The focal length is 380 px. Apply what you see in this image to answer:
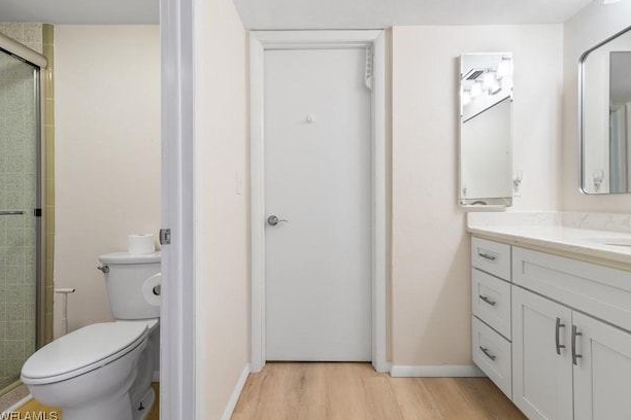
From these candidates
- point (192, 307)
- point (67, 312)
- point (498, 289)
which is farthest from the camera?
point (67, 312)

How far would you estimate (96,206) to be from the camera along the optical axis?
222cm

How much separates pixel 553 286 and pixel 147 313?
1894 millimetres

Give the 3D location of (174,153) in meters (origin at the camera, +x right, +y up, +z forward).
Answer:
(-0.49, 0.20, 1.32)

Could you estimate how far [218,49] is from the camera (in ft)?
5.44

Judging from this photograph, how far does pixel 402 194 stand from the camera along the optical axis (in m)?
2.23

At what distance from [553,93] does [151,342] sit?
265cm

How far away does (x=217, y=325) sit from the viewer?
1.60 metres

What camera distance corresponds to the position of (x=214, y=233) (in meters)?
1.58

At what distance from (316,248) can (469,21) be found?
5.27ft

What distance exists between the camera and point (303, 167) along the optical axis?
239 cm

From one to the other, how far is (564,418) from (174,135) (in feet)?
5.63

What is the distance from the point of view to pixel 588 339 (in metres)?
1.23

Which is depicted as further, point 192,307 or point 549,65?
point 549,65

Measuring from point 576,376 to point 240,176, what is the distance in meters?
1.70

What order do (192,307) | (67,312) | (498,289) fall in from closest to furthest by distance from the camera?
(192,307)
(498,289)
(67,312)

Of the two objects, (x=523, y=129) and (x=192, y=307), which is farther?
(x=523, y=129)

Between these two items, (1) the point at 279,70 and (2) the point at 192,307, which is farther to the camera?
(1) the point at 279,70

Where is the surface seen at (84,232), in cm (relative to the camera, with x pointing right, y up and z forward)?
(-135, -13, 222)

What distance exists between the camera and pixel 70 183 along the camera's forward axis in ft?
7.23

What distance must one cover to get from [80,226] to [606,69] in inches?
116

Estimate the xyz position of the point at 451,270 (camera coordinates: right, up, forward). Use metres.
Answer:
(0.80, -0.35, 2.22)

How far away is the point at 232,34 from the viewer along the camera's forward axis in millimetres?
1934
